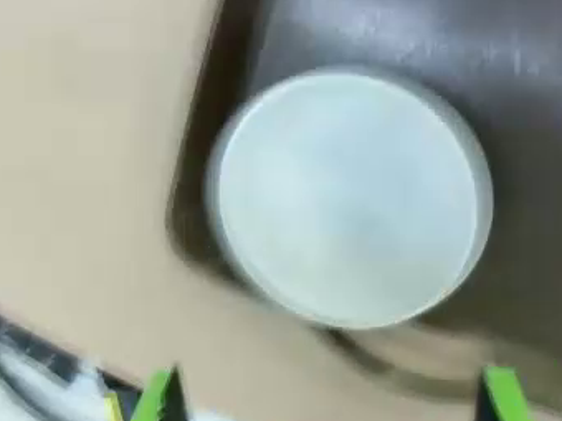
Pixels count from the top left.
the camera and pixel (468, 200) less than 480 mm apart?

Yes

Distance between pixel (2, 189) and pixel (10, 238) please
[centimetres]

About 3.5 cm apart.

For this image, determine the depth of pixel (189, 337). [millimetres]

It's 363 mm away.

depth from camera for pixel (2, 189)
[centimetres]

That's 37.1 cm.

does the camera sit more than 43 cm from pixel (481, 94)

No

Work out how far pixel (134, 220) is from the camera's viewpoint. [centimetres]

Roughly 34.7 cm.

